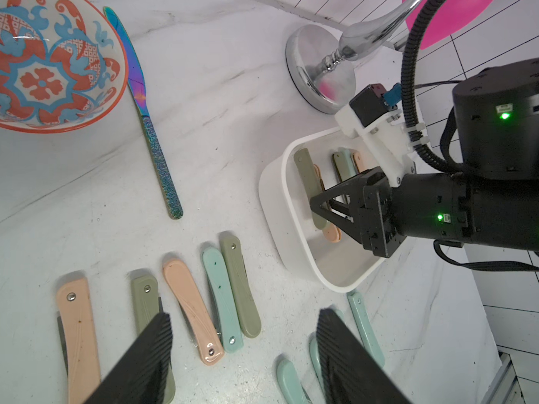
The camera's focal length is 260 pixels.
Is the patterned bowl at pixel (13, 51) left or right of the robot hand?
=> Left
What offset, measured in the gripper's frame, separates the fingertips from the iridescent table knife at pixel (147, 122) in cm?
=> Left: 9.0cm, then up: 1.2cm, then forward: 20.1cm
Up or down from the gripper's aim in the wrist cam: how far to the patterned bowl at pixel (13, 51) in cm?
=> Up: 7.7cm
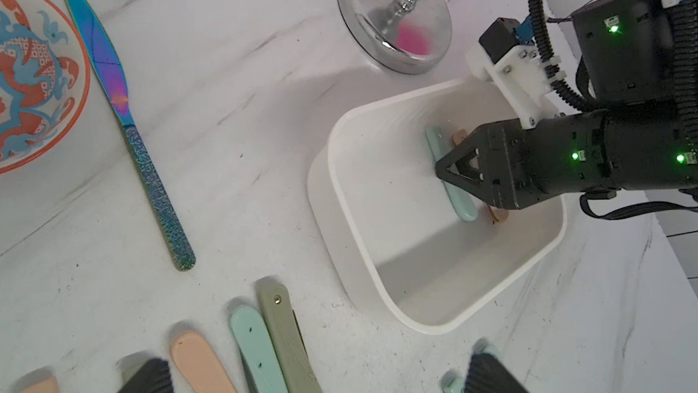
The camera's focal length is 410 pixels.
Is the iridescent table knife at pixel (125, 118) left or right of the robot hand?
=> Left
